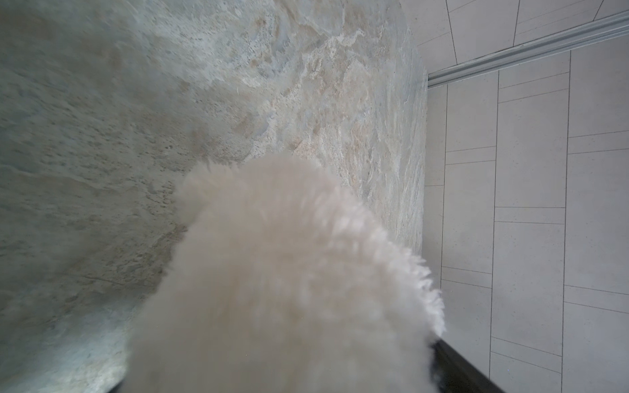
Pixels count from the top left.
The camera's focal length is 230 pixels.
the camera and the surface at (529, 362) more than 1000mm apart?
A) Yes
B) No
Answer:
B)
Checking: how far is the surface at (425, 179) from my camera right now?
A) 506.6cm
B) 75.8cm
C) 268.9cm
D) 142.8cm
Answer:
B)
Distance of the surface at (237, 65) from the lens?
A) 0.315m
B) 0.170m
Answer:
B)
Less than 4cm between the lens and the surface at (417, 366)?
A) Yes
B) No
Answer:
B)
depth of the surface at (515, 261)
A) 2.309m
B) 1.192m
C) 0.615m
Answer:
C)
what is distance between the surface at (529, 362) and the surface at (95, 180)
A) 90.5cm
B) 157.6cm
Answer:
A)
